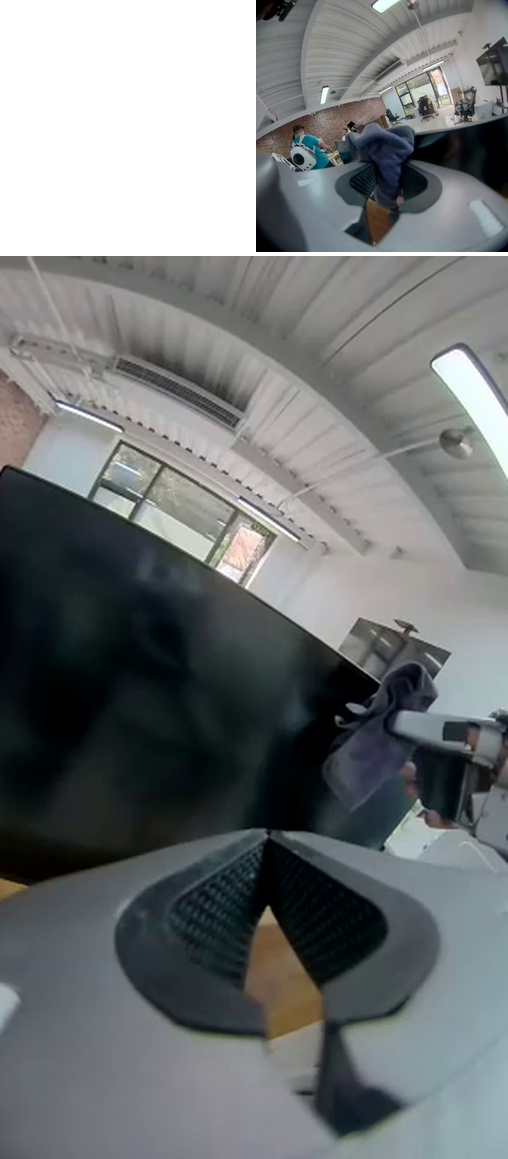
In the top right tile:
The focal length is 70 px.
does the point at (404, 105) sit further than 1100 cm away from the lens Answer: No.
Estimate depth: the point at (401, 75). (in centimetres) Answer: 398 cm.
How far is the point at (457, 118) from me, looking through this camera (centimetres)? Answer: 184 cm.
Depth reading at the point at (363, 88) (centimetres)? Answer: 372 cm.
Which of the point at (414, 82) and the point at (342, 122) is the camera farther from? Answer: The point at (414, 82).
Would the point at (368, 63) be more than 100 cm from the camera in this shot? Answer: Yes.
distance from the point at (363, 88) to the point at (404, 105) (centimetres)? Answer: 315 cm.
